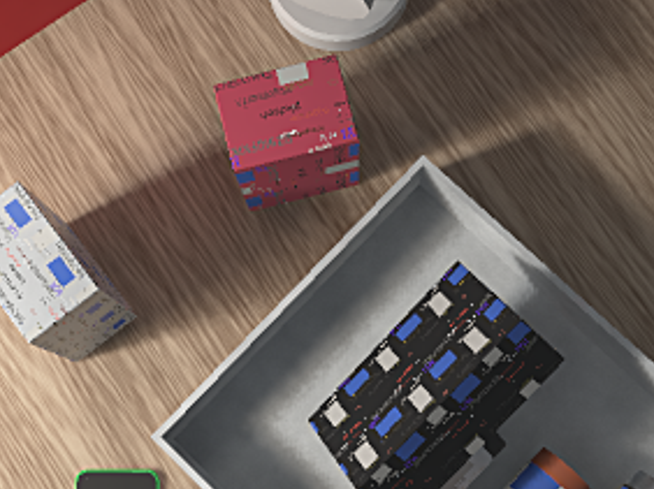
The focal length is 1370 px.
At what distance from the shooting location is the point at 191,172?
44.95 inches

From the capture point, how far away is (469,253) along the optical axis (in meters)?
1.123

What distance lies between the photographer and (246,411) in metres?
1.105

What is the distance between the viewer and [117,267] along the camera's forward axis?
3.707 ft

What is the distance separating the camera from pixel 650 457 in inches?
43.06

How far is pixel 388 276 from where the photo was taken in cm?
112.1

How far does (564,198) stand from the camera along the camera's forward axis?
1.132 m

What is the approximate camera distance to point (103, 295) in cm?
97.9
